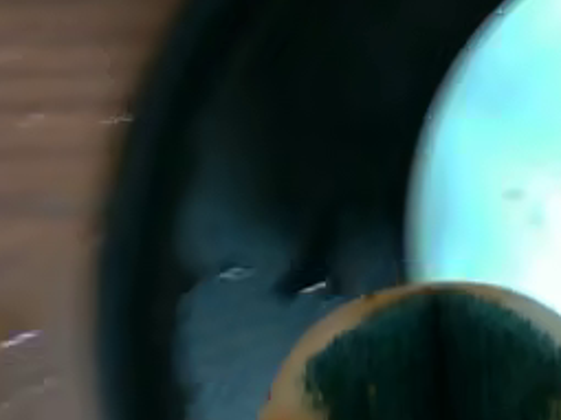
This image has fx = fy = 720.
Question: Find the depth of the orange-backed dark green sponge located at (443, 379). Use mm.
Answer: Looks like 67 mm.

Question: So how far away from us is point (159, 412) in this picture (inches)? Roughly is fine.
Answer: Looks like 9 in.

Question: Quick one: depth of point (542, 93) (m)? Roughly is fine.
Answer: Point (542, 93) sits about 0.22 m away.

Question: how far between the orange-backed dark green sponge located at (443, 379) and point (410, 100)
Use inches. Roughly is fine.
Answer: I get 7 in.

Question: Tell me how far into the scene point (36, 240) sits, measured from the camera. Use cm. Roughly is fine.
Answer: The camera is 23 cm from point (36, 240).

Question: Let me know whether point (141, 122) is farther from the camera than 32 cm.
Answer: No.

